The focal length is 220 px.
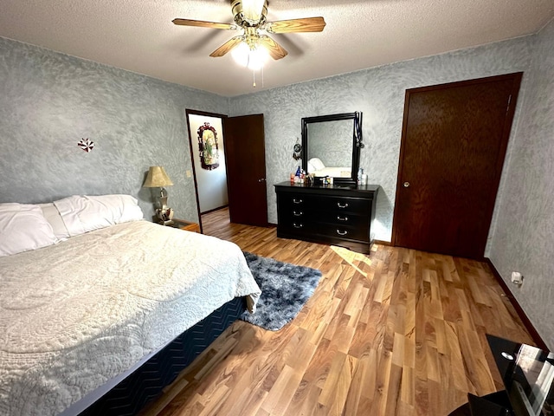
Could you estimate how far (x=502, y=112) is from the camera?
2.26 metres

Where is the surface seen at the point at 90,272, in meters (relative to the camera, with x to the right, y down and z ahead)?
(-1.12, 0.39, 1.34)

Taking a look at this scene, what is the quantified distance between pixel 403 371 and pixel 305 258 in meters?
1.55

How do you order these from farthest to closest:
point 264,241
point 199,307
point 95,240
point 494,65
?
point 264,241 → point 494,65 → point 95,240 → point 199,307

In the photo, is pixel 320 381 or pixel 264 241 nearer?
pixel 320 381

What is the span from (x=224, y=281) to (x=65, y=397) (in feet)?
2.69

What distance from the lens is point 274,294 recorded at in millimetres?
2127

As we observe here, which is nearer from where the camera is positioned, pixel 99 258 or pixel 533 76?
pixel 99 258

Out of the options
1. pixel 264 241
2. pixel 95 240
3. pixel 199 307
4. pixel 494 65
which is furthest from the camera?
pixel 264 241

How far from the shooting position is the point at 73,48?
197 centimetres

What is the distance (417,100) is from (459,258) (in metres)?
1.93

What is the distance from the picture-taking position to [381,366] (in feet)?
4.64

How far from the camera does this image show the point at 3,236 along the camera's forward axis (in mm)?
1593

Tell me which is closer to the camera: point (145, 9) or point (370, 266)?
point (145, 9)

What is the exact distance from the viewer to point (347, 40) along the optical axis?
196cm

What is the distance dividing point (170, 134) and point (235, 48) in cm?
177

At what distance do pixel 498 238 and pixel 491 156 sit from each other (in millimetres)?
880

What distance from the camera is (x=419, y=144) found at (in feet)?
8.73

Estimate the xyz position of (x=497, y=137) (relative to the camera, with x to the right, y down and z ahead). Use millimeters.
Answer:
(2285, -732, 2312)

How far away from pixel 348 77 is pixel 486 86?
1431mm

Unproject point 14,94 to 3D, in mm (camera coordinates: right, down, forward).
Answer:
(-2154, -933, 1828)

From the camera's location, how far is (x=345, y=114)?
2961mm

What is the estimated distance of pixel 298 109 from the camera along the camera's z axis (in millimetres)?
3318
